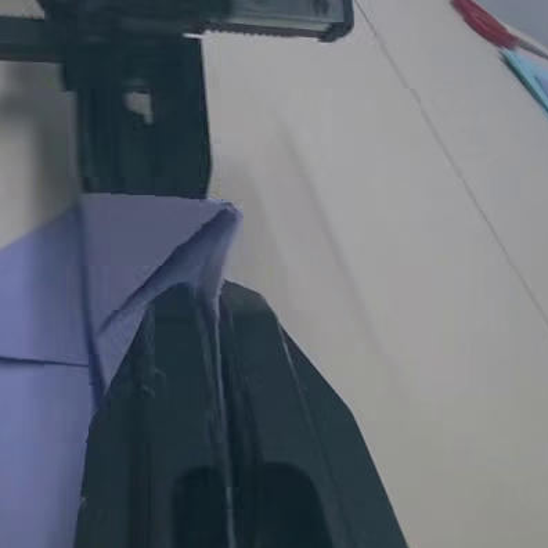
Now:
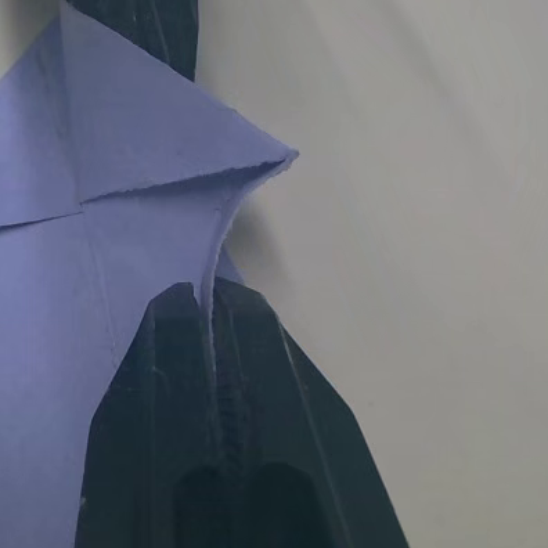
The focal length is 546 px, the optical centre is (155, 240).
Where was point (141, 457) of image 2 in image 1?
on the gripper
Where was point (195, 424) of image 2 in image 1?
on the gripper
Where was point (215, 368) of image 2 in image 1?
on the gripper
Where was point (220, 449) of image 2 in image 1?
on the gripper
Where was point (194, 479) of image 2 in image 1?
on the gripper
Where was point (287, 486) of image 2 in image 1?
on the gripper
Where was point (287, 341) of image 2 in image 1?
on the gripper
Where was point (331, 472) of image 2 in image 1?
on the gripper
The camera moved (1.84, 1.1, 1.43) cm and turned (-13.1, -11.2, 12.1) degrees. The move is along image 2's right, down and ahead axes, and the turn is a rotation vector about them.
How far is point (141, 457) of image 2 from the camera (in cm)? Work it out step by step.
In image 1: it moves with the camera, so can't triangulate
Estimated depth ~ 6.1 cm
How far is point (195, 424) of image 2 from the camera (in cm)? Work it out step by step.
In image 1: it moves with the camera, so can't triangulate
Estimated depth ~ 6.3 cm
